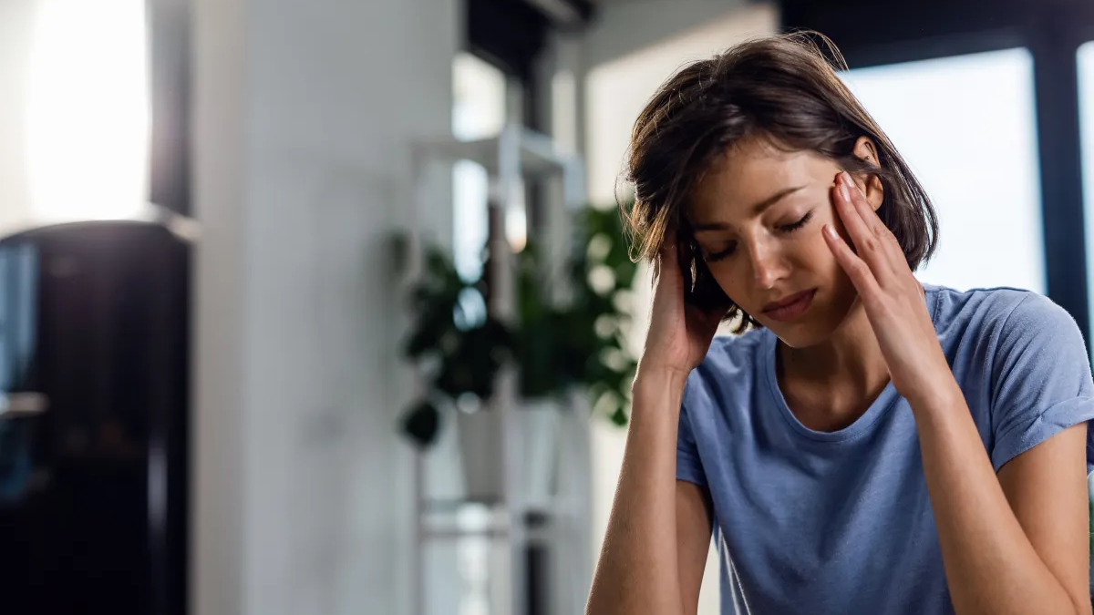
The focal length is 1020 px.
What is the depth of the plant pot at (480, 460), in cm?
277.5
